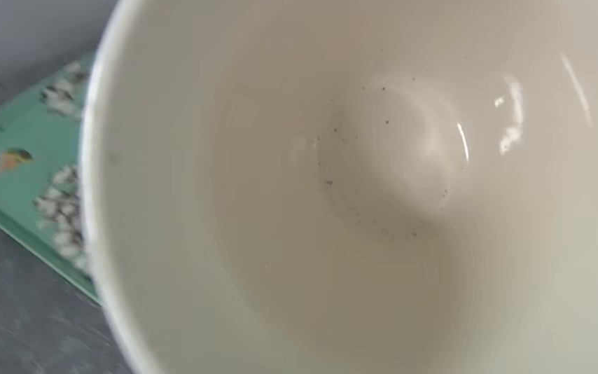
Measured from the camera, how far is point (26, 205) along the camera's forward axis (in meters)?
0.600

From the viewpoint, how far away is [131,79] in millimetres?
66

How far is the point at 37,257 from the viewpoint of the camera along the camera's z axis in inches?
22.06

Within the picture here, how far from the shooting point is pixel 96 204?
0.210 ft

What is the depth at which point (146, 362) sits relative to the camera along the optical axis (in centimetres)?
6.3

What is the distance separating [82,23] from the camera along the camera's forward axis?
0.834m

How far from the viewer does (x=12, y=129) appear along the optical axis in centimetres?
67.4

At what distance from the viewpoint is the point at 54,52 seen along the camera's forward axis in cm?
83.3
